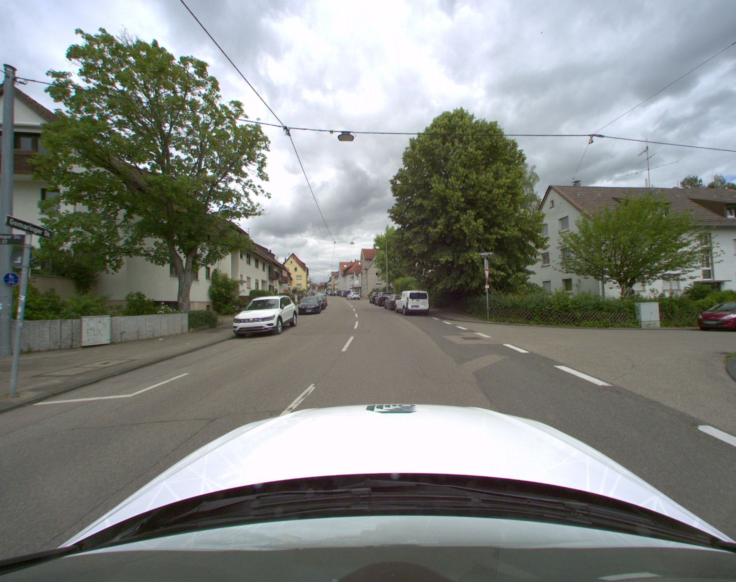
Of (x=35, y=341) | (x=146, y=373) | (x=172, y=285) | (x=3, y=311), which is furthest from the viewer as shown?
(x=172, y=285)

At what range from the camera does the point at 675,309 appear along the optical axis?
15.9 meters

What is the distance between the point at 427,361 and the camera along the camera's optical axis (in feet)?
21.9

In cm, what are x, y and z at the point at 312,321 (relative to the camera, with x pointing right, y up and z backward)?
(-341, -186, -1912)

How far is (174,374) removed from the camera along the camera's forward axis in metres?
7.10

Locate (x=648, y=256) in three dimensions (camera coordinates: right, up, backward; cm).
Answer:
(1522, 183, -1533)

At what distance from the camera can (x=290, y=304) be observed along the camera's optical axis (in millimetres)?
15943

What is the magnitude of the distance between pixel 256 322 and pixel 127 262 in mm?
9083

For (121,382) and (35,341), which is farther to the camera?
(35,341)

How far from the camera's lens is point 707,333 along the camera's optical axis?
11.9 m

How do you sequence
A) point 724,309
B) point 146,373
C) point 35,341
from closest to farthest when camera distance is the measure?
point 146,373
point 35,341
point 724,309

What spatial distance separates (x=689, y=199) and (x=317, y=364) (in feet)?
124

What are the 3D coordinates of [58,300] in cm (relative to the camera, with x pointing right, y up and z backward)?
(-1104, -33, -1156)

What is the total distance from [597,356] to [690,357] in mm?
2423

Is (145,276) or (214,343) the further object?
(145,276)

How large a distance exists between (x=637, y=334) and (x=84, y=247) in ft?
74.5

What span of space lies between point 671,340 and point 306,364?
12629 millimetres

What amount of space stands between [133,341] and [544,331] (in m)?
17.1

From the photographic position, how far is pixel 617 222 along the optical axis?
55.4 ft

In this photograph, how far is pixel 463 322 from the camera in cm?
1777

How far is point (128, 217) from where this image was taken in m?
14.2

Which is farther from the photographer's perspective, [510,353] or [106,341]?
[106,341]

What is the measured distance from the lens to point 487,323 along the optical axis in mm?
16567
